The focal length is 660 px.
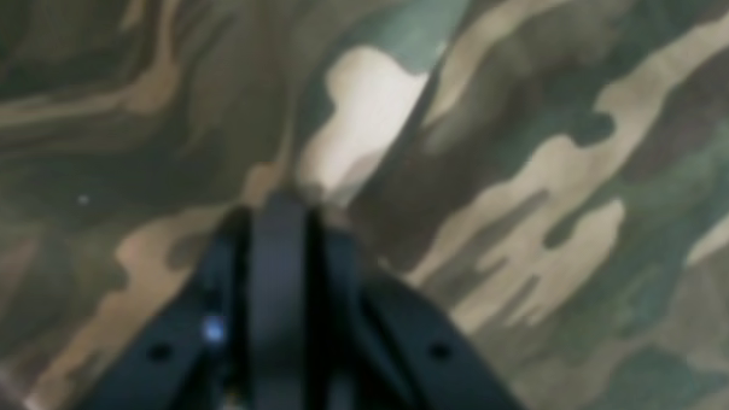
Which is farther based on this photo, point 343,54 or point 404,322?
point 343,54

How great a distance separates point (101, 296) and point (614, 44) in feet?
0.468

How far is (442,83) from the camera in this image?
18.1cm

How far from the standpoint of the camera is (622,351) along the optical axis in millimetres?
164

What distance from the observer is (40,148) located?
6.39 inches

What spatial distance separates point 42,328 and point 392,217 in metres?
0.090

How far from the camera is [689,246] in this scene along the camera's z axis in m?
0.169

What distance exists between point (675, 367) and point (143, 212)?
0.434 ft

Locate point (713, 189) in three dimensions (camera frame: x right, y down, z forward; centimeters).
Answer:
(8.4, -0.3, 17.2)

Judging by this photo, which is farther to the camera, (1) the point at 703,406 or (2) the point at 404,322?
(1) the point at 703,406

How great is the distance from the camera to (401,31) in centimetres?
14.6

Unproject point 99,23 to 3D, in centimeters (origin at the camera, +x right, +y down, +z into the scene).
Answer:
(-7.0, -4.8, 17.5)

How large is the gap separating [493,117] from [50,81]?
4.54 inches

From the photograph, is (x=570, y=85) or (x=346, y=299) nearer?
(x=346, y=299)

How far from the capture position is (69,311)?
0.489ft

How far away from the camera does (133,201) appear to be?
15.5 centimetres

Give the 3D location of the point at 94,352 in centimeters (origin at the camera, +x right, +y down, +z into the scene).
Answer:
(-6.3, 3.4, 14.7)

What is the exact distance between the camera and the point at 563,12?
0.184 m

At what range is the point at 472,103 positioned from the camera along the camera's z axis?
0.179 meters

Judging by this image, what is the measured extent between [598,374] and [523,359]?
18 millimetres

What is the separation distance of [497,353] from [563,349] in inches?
0.61
